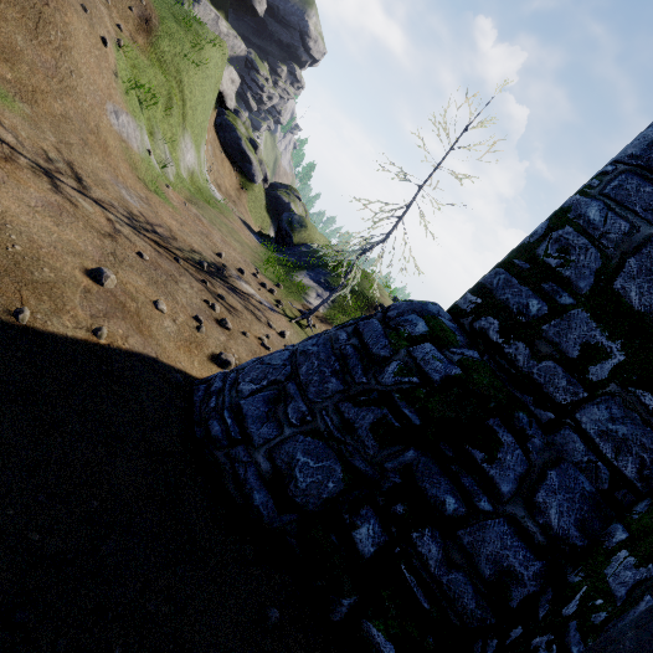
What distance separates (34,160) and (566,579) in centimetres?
924

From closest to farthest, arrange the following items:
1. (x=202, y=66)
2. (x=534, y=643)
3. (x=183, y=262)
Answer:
1. (x=534, y=643)
2. (x=183, y=262)
3. (x=202, y=66)

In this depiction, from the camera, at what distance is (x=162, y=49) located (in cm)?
1707

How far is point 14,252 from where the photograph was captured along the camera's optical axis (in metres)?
4.36

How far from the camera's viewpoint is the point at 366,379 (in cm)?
424

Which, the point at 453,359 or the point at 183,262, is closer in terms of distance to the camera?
the point at 453,359

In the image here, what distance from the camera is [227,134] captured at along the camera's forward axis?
36.3 meters

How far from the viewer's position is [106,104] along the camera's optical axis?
10.9 m

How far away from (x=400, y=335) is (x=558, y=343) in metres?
1.73

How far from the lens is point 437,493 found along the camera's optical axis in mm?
4029

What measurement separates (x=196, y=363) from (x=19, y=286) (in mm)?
2442

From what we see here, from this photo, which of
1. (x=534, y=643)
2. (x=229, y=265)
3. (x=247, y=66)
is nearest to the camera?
(x=534, y=643)

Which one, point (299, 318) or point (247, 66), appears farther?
point (247, 66)

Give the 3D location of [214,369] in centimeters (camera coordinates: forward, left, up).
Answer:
(625, 173, -65)

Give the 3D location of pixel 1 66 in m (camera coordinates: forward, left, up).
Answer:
(7.96, 6.62, 5.31)

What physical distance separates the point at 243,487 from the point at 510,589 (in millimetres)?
2660

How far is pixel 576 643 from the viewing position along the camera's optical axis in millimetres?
2577

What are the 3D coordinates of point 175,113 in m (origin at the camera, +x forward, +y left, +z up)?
(17.90, 6.94, 9.82)

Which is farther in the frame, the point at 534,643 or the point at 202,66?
the point at 202,66

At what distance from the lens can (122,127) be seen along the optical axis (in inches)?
458

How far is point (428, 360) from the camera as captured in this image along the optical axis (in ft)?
13.7

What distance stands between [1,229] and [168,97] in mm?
15913

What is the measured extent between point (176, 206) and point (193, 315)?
764 centimetres
